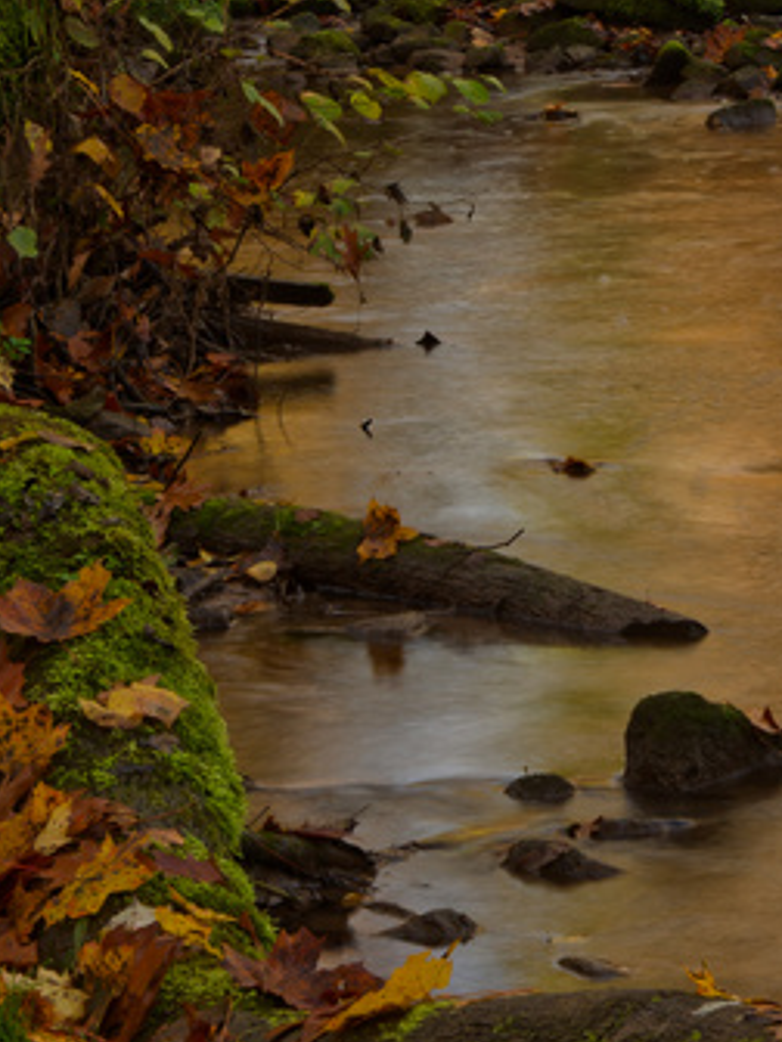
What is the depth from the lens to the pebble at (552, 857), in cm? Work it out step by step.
Edge pixels: (503, 852), (618, 871)
Physical span across the line of sight ~ 23.5 cm
Span in pixels = sqrt((618 - 503)**2 + (871 - 852)**2) = 117 px
Focal length ~ 2750 px
Depth = focal length * physical span / span in pixels = 2750 * 23.5 / 117 = 552.4 cm
